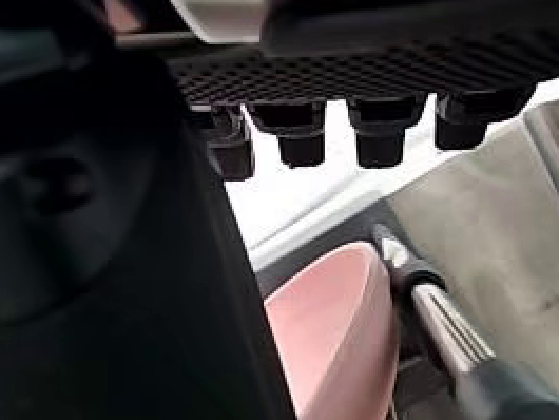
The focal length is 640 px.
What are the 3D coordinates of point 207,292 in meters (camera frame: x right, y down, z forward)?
(-0.006, 0.007, 0.055)

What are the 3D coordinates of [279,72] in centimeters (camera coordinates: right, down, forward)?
(0.0, -1.6, 7.6)

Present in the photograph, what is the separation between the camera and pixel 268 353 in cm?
6.4

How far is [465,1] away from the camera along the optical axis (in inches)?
2.32

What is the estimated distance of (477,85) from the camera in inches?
3.43

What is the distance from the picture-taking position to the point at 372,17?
62 millimetres

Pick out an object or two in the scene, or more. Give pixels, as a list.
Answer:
- pink dish (349, 357)

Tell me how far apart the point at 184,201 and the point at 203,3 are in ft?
0.061

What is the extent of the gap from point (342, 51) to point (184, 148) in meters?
0.022

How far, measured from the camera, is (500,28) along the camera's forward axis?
6.4cm

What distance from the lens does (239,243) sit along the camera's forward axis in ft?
0.203

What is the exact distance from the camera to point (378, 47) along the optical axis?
67mm

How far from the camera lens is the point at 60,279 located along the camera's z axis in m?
0.048
